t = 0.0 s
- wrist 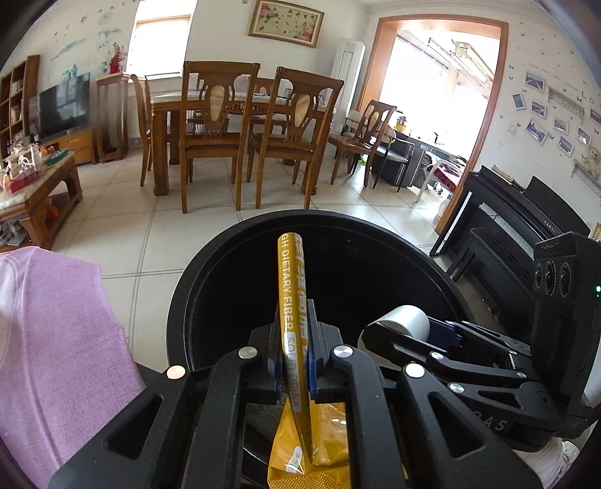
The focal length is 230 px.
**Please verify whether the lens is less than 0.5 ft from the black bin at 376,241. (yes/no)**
no

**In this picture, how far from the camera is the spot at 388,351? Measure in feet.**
0.4

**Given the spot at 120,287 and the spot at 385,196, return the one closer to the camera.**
spot at 120,287

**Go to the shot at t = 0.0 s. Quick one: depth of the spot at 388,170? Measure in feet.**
8.8

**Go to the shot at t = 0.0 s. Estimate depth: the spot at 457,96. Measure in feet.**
10.2

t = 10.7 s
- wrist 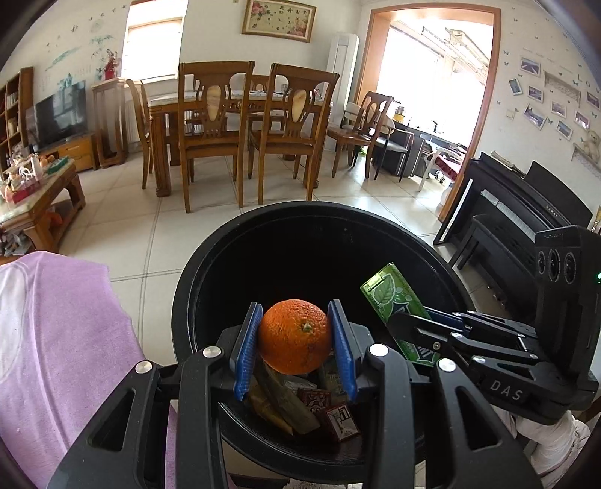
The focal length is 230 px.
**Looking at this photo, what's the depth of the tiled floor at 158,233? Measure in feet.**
4.2

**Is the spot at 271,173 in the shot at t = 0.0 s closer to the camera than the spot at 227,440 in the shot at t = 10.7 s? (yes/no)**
no

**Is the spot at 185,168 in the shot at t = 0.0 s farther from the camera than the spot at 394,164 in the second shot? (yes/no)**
no

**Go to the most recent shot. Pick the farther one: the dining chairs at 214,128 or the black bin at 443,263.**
dining chairs

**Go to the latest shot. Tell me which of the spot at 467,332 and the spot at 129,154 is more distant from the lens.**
spot at 129,154

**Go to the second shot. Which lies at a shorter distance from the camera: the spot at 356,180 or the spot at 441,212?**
spot at 441,212

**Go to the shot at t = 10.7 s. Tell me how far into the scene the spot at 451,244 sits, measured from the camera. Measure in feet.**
5.6

